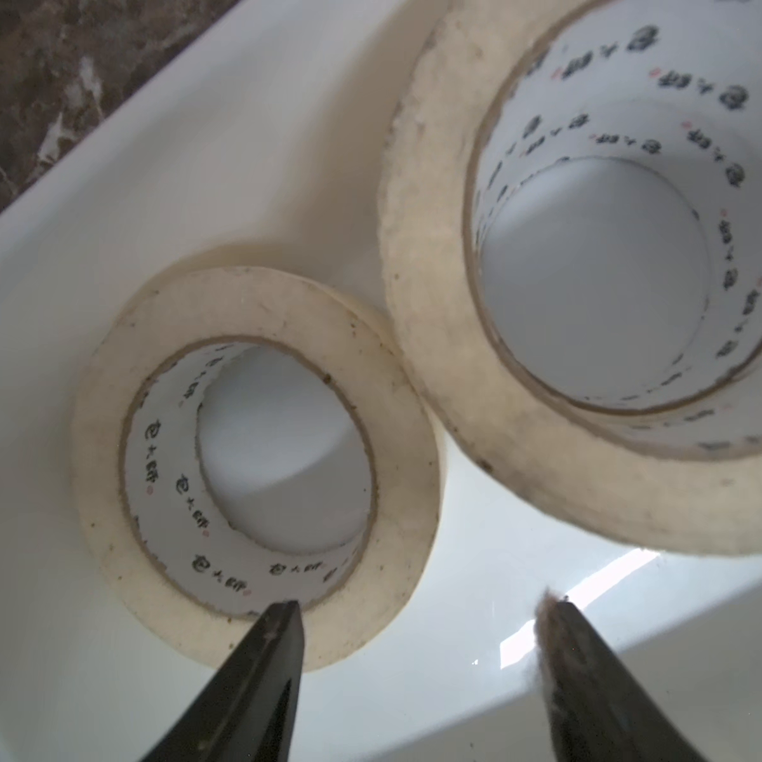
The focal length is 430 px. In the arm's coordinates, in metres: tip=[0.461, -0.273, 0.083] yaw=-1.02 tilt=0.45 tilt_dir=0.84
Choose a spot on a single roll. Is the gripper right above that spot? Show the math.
Single roll: pixel (406, 475)
Where the gripper would land: (433, 564)
Offset right in the picture ≈ -0.007 m
Offset up in the picture ≈ 0.024 m
Picture right, in the arm's axes = (cos(yaw), sin(yaw)) = (cos(-1.02), sin(-1.02)) = (0.523, -0.852)
Picture up, in the arm's axes = (-sin(yaw), cos(yaw)) = (0.852, 0.523)
Move = offset right × picture right + offset up × picture up = -0.007 × (0.523, -0.852) + 0.024 × (0.852, 0.523) = (0.017, 0.019) m
Target = tip + move = (0.461, -0.273) + (0.017, 0.019) = (0.478, -0.254) m
Length of the move = √(0.017² + 0.019²) = 0.025 m
Lined up (within 0.02 m)? 0.025 ≥ 0.02, so no
